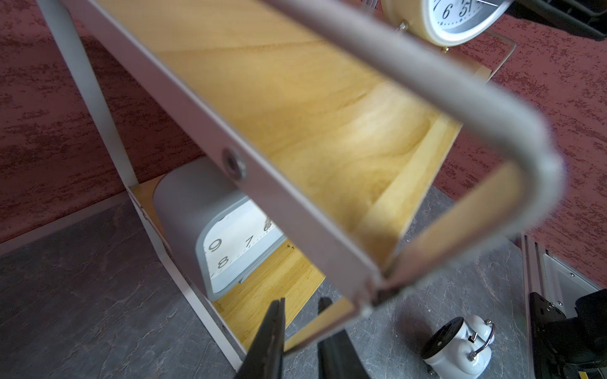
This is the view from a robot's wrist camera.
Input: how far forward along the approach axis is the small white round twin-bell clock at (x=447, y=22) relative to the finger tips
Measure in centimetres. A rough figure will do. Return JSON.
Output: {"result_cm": 13}
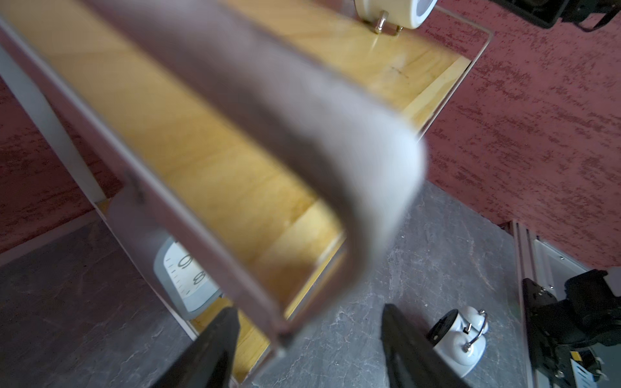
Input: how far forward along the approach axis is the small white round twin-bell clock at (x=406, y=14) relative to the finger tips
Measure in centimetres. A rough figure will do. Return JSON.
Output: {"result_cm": 13}
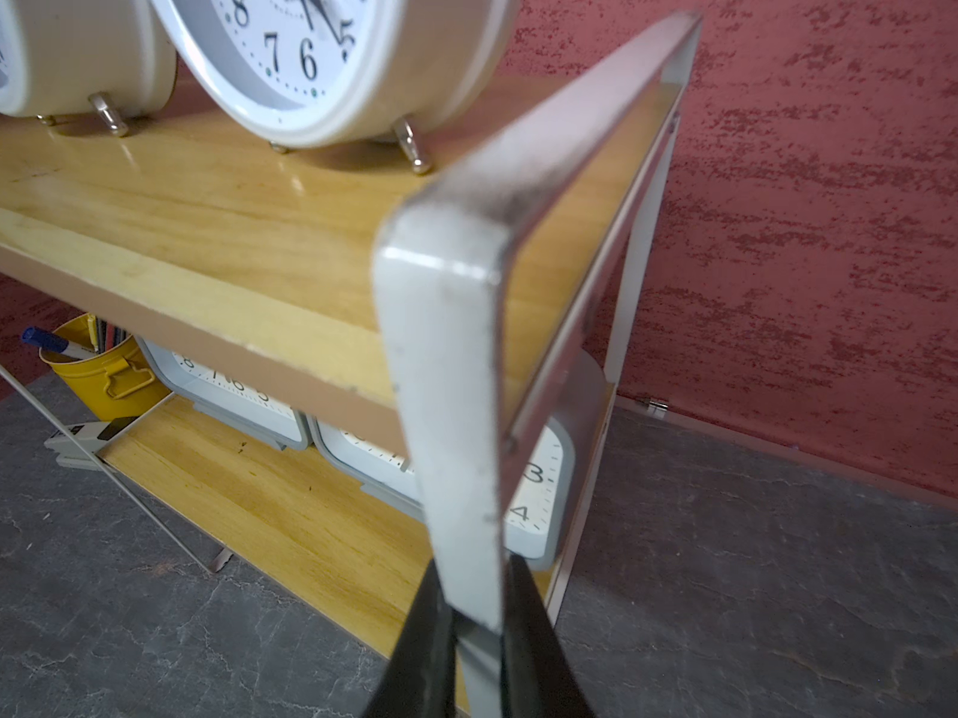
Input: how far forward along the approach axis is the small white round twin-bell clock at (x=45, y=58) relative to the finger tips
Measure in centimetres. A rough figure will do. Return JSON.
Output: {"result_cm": 8}
